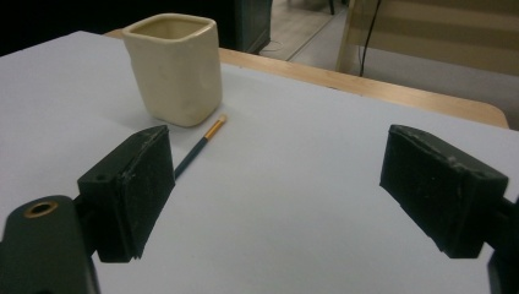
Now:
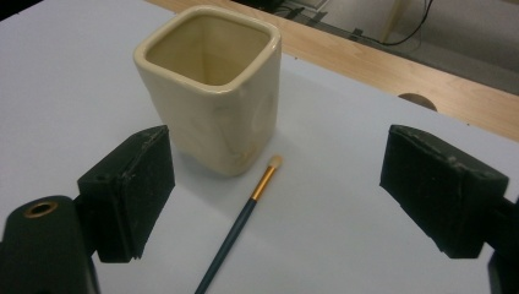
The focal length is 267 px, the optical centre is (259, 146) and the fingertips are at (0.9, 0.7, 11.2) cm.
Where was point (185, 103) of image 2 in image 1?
[154, 55]
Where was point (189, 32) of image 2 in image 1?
[159, 28]
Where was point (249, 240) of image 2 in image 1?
[203, 163]
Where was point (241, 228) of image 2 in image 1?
[196, 155]
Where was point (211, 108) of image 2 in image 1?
[171, 54]
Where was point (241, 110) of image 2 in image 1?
[191, 60]
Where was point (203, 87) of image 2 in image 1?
[165, 40]
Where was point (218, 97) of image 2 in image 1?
[175, 45]
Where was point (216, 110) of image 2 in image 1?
[174, 56]
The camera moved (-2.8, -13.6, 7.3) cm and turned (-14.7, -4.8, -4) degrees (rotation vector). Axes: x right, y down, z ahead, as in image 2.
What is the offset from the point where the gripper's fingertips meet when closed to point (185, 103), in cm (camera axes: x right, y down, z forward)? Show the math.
Same point in image 1: (154, 55)
Lens distortion: small
With the camera's turn undone = (154, 55) rotated by (14.7, 4.8, 4) degrees = (177, -34)
Shift in y = -34 - 103 = -137 px
Pixels from centre = -34 - 146 = -180 px
Depth = (focal length × move down - pixels from centre × move ahead) / shift = (267 × (-13.6) - (-180) × 7.3) / (-137) = (-3631.2 - (-1314)) / (-137) = -2317.2 / (-137) = 16.9 cm
Right of the camera = (x - centre x) × depth / focal length = (185 - 259) × 16.9 / 267 = -4.7 cm
Down from the camera = (y - centre y) × depth / focal length = (103 - 146) × 16.9 / 267 = -2.7 cm
From the fingertips = (right, down, depth) - fingertips = (-4.7, -2.7, 16.9) - (0.9, 0.7, 11.2) = (-5.6, -3.4, 5.7) cm
If I closed now, would that point be between the fingertips? no
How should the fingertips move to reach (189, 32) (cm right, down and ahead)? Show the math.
Same point in image 1: (159, 28)
Lens distortion: small
With the camera's turn undone = (159, 28) rotated by (14.7, 4.8, 4) degrees = (181, -69)
Shift in y = -69 - 32 = -101 px
Pixels from centre = -69 - 146 = -215 px
Depth = (focal length × move down - pixels from centre × move ahead) / shift = (267 × (-13.6) - (-215) × 7.3) / (-101) = (-3631.2 - (-1569.5)) / (-101) = -2061.7 / (-101) = 20.4 cm
Right of the camera = (x - centre x) × depth / focal length = (189 - 259) × 20.4 / 267 = -5.3 cm
Down from the camera = (y - centre y) × depth / focal length = (32 - 146) × 20.4 / 267 = -8.7 cm
From the fingertips = (right, down, depth) - fingertips = (-5.3, -8.7, 20.4) - (0.9, 0.7, 11.2) = (-6.2, -9.4, 9.2) cm
If I closed now, would that point be between the fingertips? no
